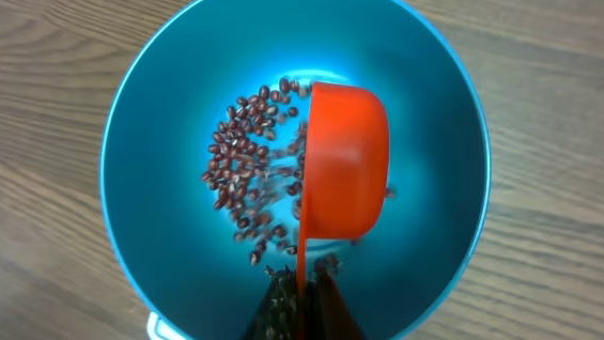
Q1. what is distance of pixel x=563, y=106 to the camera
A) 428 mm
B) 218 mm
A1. B) 218 mm

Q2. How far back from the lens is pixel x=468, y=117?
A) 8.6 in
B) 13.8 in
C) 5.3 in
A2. C) 5.3 in

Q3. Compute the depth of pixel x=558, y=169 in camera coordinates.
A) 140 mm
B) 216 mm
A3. B) 216 mm

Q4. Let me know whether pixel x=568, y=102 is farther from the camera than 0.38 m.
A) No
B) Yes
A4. A) No

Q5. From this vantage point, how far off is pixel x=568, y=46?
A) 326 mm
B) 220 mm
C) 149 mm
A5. B) 220 mm

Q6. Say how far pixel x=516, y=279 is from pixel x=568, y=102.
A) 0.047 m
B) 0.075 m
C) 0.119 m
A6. C) 0.119 m

